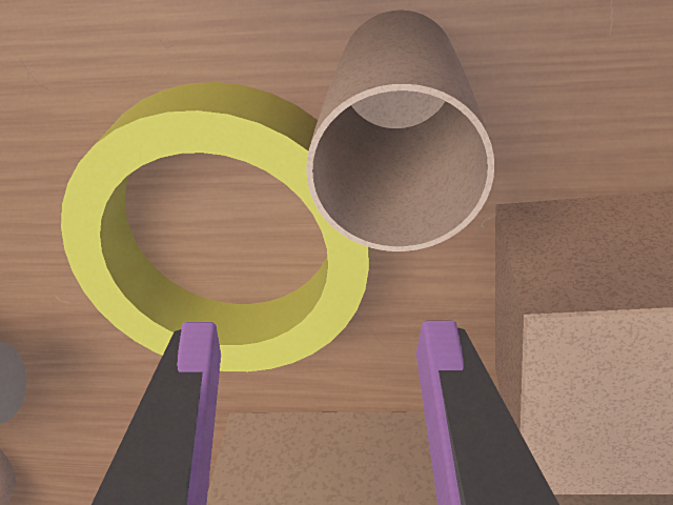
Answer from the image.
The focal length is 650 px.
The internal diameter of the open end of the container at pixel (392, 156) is 37 mm.
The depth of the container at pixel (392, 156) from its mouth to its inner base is 62 mm.
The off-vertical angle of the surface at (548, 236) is 0°.
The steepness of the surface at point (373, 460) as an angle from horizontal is 90°.
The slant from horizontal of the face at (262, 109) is 90°.
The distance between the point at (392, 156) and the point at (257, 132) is 39 mm.
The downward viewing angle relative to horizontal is 56°.
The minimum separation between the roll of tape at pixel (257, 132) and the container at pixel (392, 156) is 11 mm.
